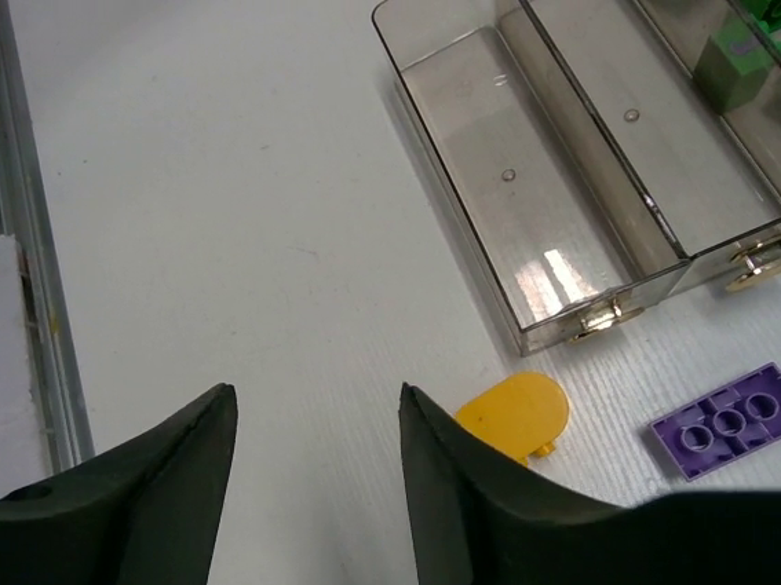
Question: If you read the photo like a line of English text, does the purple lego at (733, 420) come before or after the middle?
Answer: after

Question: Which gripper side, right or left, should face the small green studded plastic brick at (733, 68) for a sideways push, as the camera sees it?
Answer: right

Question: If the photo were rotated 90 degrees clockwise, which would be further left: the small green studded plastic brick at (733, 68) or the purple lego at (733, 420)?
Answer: the purple lego

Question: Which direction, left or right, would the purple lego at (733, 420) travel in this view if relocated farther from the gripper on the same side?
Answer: right

